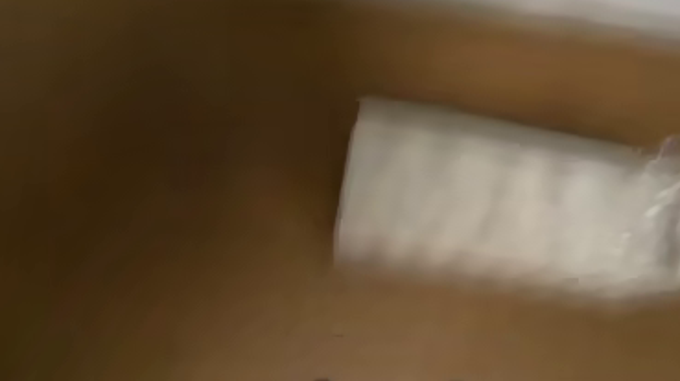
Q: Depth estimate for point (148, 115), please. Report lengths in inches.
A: 15 inches.
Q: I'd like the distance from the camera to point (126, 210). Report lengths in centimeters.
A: 36 centimeters.
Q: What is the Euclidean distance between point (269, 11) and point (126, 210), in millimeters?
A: 153 millimeters.
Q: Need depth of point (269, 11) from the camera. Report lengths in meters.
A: 0.39 meters.
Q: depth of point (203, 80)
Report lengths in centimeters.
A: 38 centimeters.
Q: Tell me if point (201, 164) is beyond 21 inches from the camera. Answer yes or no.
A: No.
